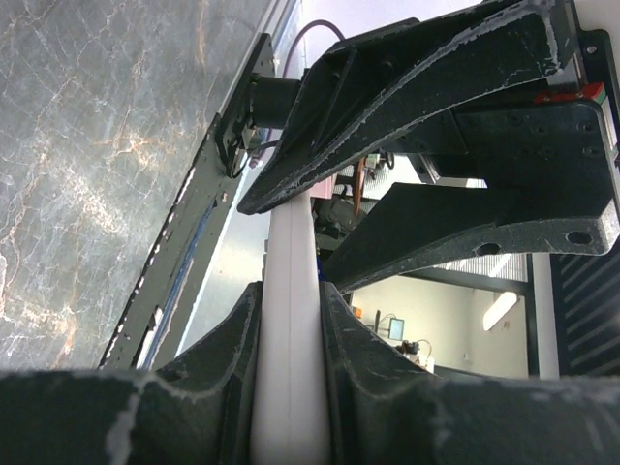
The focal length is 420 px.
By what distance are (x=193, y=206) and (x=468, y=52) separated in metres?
0.34

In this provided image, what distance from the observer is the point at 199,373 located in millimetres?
70

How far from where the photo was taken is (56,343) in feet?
0.85

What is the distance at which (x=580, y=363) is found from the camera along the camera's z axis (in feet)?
12.02

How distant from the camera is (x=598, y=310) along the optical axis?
3.56m

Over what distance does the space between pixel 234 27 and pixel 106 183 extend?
0.27m

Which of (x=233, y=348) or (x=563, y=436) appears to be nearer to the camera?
(x=563, y=436)

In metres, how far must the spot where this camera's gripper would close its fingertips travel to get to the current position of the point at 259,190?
0.04

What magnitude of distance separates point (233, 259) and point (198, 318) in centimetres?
11.6

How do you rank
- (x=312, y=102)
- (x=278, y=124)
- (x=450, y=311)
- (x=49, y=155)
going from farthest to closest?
1. (x=450, y=311)
2. (x=278, y=124)
3. (x=49, y=155)
4. (x=312, y=102)

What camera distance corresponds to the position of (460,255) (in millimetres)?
182

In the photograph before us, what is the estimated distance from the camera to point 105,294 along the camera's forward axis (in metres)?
0.30

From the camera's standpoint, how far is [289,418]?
8.3cm

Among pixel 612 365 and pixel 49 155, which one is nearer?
pixel 49 155

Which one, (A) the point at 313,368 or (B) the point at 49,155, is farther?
(B) the point at 49,155

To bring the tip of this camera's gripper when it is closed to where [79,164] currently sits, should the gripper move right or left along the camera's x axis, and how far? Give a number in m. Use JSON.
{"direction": "left", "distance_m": 0.137}

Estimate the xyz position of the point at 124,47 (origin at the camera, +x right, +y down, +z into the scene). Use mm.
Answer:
(-127, -126, 280)

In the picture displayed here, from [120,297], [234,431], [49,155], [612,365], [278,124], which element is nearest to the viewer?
[234,431]

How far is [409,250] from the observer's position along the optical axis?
0.601ft

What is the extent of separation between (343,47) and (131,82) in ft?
0.61

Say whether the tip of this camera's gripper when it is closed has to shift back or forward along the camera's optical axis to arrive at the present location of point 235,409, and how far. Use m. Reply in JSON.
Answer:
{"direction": "back", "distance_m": 0.075}

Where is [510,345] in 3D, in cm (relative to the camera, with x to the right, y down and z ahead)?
(198.6, 112.4, 420.6)

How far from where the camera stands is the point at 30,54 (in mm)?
207

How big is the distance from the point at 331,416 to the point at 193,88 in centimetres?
36.5

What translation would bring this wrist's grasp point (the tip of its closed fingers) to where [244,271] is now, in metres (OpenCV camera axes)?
(-0.093, 0.040, 0.483)

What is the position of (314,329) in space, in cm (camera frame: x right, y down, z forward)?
(0.1, 2.4, 10.5)

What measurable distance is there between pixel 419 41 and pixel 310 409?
0.13 metres
